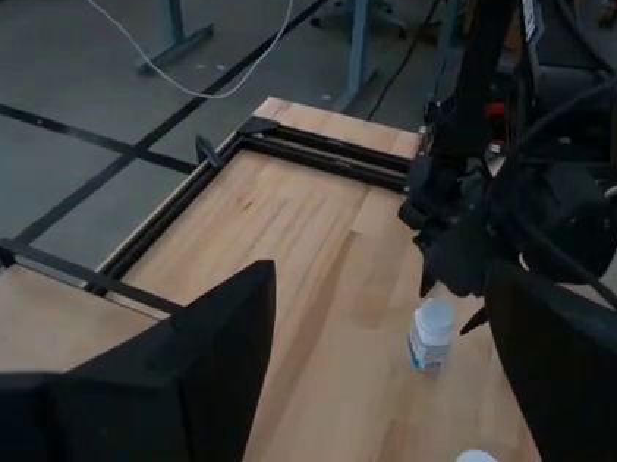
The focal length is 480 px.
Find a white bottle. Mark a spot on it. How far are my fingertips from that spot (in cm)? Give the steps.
Where the fingertips would meet: at (387, 285), depth ≈ 11.0 cm
White bottle: at (433, 321), depth ≈ 51.9 cm
Forward = object depth − fingertip depth = 51.9 − 11.0 = 40.9 cm
Right of the fingertips ≈ 8.8 cm
Down from the fingertips ≈ 11.1 cm
Total distance = √(forward² + right² + down²) = √(40.9² + 8.8² + 11.1²) = 43.3 cm
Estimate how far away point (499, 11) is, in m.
0.55
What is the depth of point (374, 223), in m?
0.74
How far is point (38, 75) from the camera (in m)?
2.63
